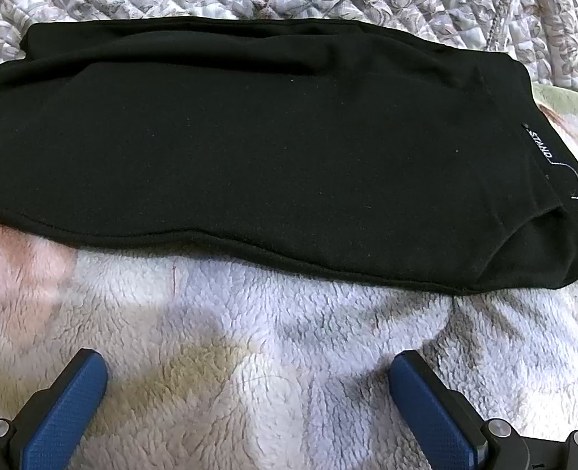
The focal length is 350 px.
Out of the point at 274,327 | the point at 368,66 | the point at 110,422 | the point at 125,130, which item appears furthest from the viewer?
the point at 368,66

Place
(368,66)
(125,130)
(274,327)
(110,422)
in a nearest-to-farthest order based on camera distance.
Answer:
(110,422) → (274,327) → (125,130) → (368,66)

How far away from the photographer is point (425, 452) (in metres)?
0.07

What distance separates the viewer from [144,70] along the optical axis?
0.22 m

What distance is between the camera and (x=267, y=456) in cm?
8.3

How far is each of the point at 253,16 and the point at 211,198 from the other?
11.78 inches

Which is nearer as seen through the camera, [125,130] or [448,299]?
[448,299]

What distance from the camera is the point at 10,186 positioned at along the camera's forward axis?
129 millimetres

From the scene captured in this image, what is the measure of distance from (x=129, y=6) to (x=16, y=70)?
0.15 metres

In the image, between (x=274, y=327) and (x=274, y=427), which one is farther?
(x=274, y=327)

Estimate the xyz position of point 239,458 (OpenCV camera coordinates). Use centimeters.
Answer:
(-1.2, 6.1, 8.1)

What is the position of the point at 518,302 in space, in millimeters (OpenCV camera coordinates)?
(104, 28, 130)

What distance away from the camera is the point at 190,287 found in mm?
120

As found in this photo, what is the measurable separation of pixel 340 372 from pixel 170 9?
398 mm

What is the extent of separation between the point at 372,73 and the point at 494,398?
8.94 inches

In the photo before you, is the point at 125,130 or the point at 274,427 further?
the point at 125,130

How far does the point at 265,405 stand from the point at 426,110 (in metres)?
0.21

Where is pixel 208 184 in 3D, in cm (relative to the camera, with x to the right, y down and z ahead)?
(-3.4, -2.2, 14.6)

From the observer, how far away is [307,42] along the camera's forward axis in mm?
249

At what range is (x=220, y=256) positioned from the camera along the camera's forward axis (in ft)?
0.42

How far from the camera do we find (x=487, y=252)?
0.13 meters

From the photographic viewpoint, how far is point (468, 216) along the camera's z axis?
0.15m

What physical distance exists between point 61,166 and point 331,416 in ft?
0.53
